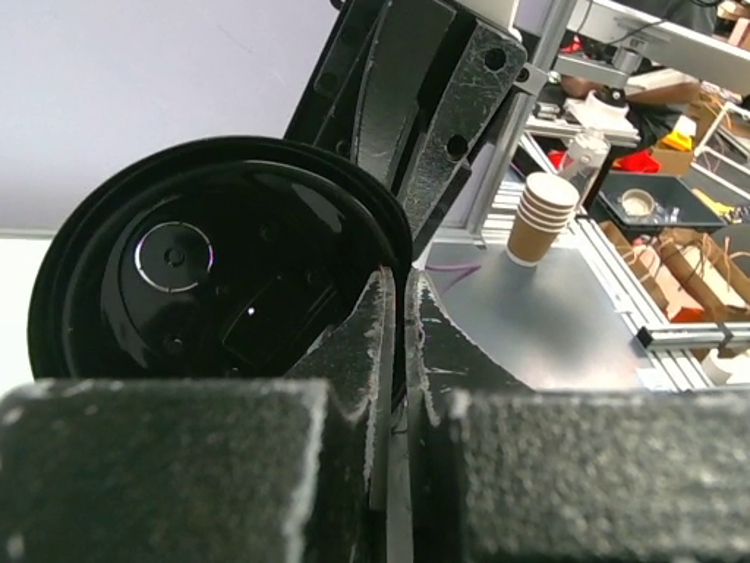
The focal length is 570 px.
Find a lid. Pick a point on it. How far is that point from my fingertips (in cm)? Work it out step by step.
Where the fingertips would meet: pixel (399, 283), depth ~ 14.9 cm
Lid: pixel (211, 283), depth ~ 16.3 cm
Forward = object depth - fingertip depth = 16.3 - 14.9 = 1.4 cm
Right of the fingertips ~ -5.4 cm
Down from the fingertips ~ 0.2 cm
Straight-line distance = sqrt(forward**2 + right**2 + down**2) = sqrt(1.4**2 + (-5.4)**2 + 0.2**2) = 5.6 cm
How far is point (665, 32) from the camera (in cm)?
101.8
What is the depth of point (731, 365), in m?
0.92
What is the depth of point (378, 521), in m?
0.07
